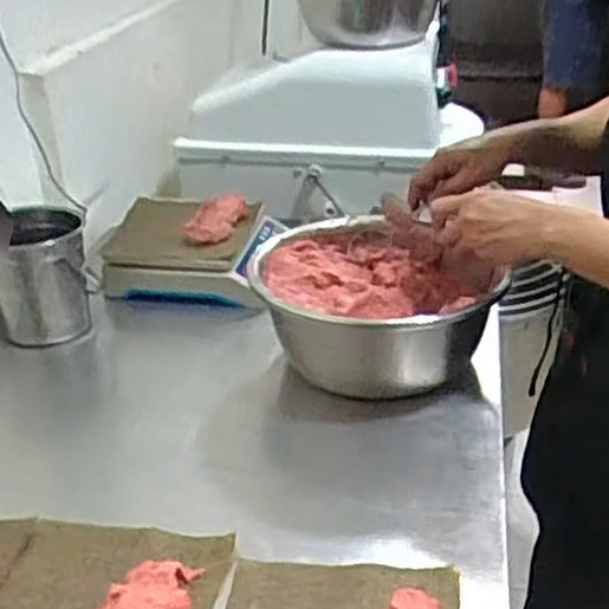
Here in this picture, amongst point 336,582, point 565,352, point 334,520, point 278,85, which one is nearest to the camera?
point 336,582

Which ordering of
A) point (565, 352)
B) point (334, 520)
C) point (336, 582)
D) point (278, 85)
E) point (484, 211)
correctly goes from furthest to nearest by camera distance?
point (278, 85) → point (565, 352) → point (484, 211) → point (334, 520) → point (336, 582)

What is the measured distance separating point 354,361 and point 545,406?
1.142ft

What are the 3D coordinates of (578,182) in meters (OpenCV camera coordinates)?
(0.340, -0.150, 1.073)

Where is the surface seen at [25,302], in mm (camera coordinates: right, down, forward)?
(-330, 0, 1067)

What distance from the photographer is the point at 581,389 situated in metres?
1.070

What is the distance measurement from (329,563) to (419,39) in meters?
1.102

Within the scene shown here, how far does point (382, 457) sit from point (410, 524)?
11.1 centimetres

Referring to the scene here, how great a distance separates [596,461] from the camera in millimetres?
1171

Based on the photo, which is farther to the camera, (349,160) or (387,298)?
(349,160)

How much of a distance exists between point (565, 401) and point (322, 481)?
0.427 m

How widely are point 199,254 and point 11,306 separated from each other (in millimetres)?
251

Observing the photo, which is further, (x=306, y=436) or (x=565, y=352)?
(x=565, y=352)

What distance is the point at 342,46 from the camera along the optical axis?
1556mm

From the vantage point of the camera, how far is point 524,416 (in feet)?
5.381

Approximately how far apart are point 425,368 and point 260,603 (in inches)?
13.33

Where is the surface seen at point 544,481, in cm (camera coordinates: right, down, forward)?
(34.9, 25.6, 121.4)

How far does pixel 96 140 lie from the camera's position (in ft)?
5.403

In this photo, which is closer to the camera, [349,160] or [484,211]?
[484,211]

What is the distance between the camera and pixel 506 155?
101.8 centimetres

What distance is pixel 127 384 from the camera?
1058 mm

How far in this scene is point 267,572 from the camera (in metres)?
0.708

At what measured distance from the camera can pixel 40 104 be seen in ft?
4.082
